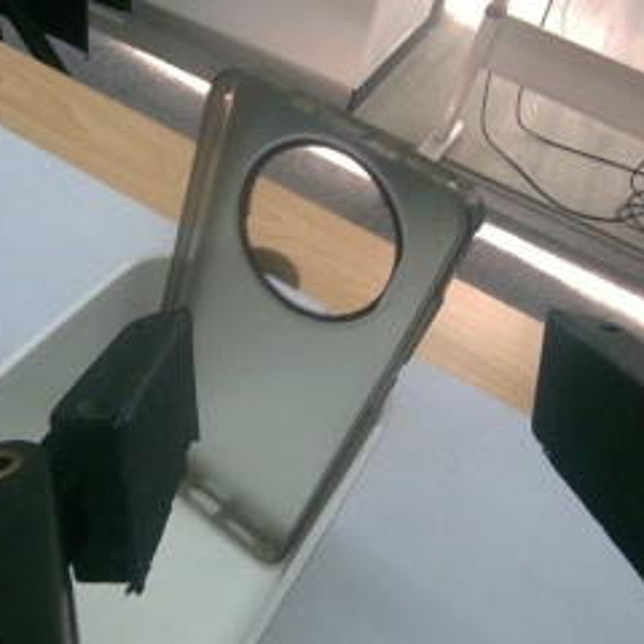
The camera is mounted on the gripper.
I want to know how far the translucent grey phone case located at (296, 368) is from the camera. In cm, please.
about 18.5 cm

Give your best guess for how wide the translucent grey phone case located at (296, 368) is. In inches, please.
about 3.1 in

